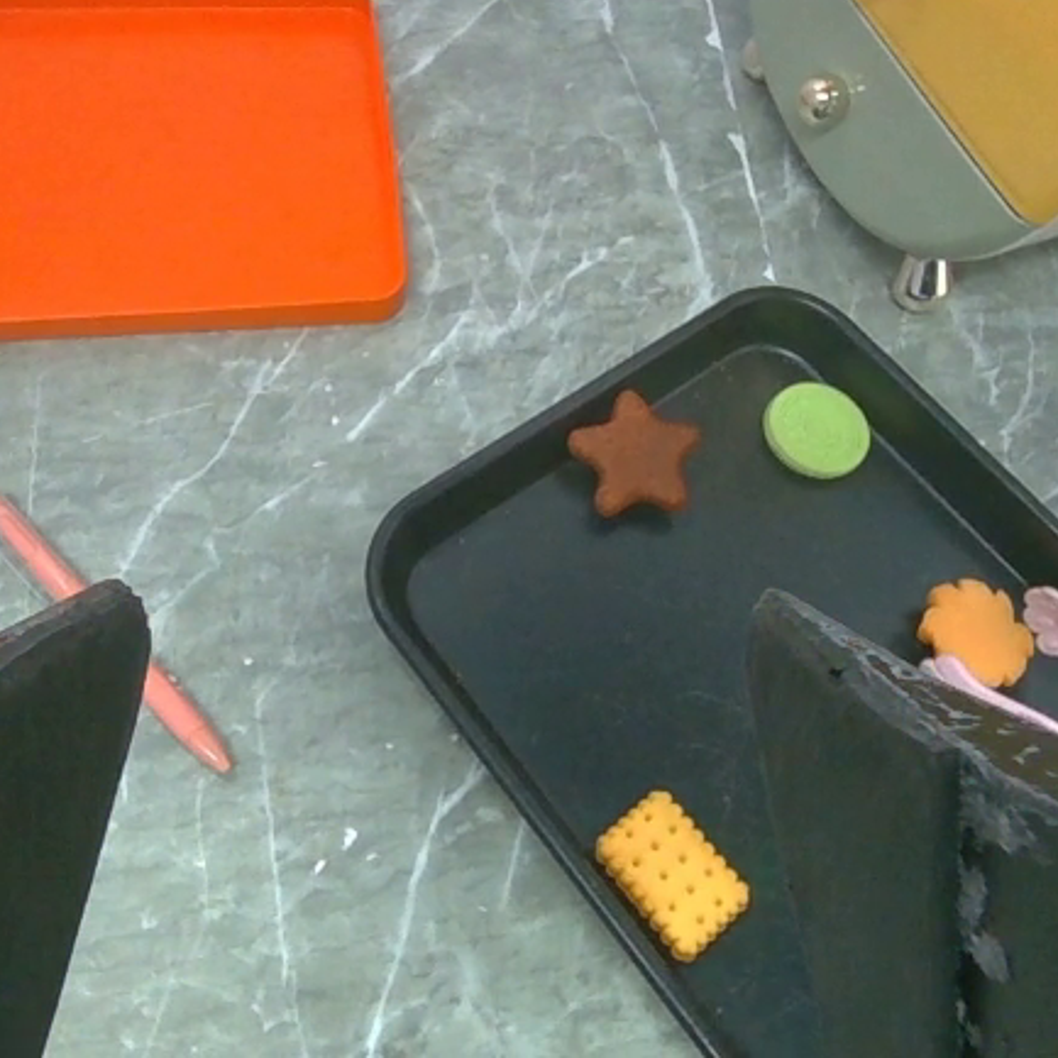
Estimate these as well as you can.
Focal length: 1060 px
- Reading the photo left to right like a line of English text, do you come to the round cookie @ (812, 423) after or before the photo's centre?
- after
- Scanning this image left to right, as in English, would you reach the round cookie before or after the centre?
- after
